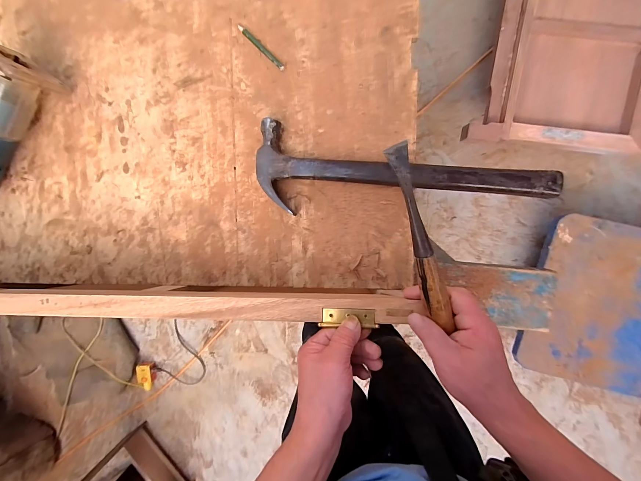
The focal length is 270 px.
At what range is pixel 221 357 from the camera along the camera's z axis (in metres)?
1.223

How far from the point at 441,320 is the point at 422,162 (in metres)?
0.969

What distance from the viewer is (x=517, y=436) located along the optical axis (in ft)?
0.782

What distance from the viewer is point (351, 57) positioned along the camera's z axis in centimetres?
39.0

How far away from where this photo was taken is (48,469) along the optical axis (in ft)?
4.099

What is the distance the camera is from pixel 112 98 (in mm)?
429

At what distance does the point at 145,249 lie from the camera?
0.441m

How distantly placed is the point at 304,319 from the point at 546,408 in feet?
4.446

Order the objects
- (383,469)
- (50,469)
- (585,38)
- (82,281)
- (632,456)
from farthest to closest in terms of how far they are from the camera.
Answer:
(50,469), (632,456), (585,38), (82,281), (383,469)

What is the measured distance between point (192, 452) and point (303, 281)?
4.480ft

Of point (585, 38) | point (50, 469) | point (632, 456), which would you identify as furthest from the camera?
point (50, 469)

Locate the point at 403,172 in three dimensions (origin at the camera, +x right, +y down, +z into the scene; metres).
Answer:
(0.071, -0.058, 0.234)

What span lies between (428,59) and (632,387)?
1.384m

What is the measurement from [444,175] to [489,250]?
0.894m

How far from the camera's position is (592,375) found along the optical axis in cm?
92.6

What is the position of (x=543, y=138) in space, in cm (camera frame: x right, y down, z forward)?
(67.7, -31.0, 82.7)

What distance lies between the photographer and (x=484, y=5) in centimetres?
102.8

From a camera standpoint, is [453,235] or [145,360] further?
[145,360]

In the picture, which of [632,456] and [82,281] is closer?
[82,281]

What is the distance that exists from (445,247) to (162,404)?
1447mm

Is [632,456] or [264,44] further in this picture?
[632,456]

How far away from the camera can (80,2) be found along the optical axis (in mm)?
425

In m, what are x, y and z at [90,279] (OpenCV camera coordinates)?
(-0.386, 0.066, 0.458)
